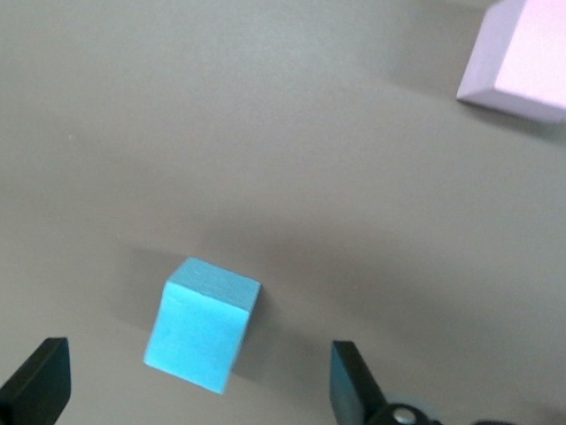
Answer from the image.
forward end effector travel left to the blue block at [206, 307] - 4.9 inches
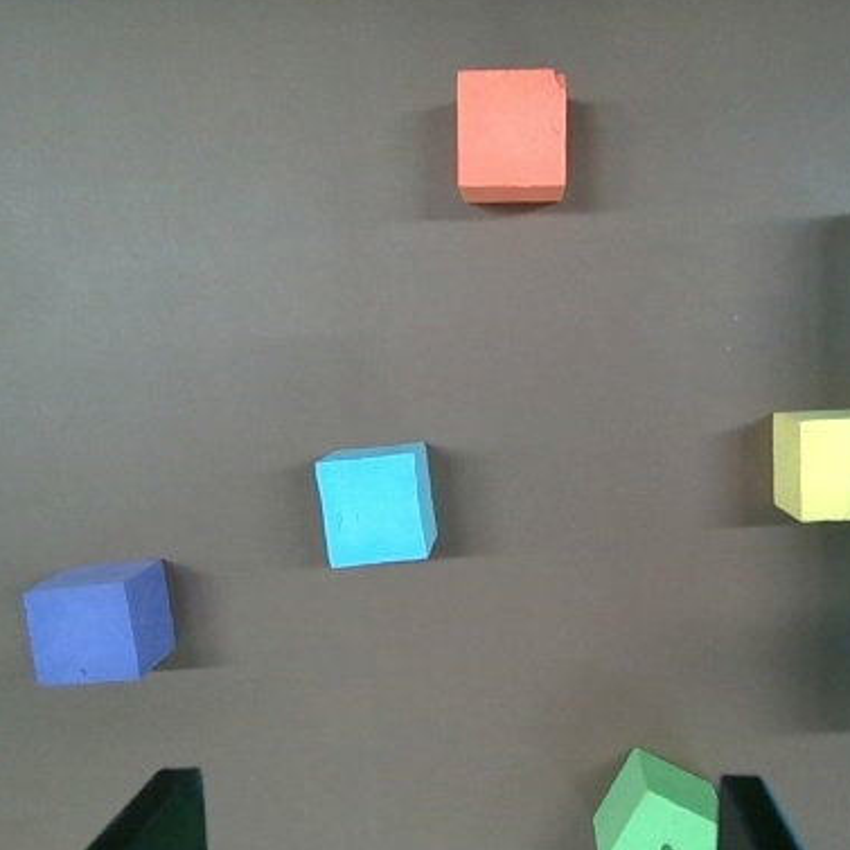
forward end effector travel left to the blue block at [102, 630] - 13.6 inches
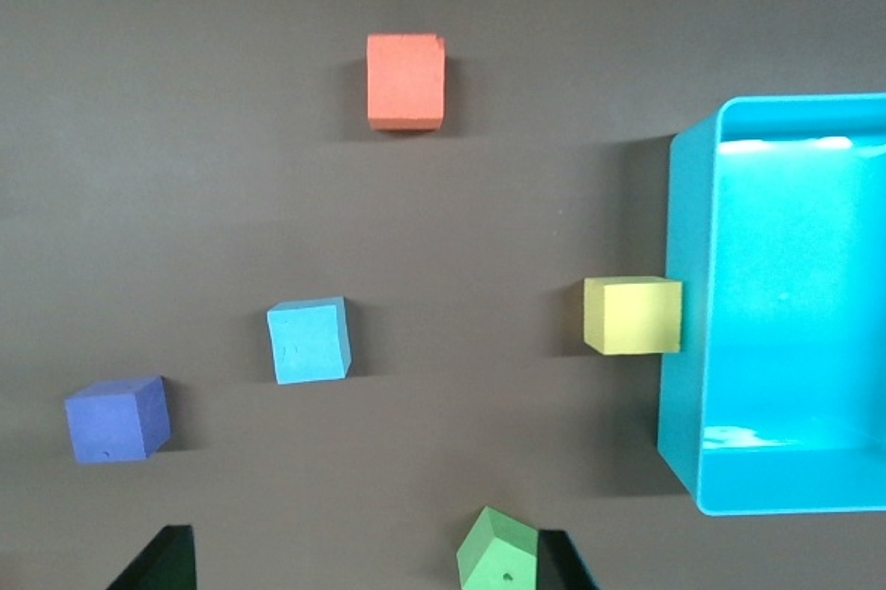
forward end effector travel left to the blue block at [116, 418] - 12.9 inches
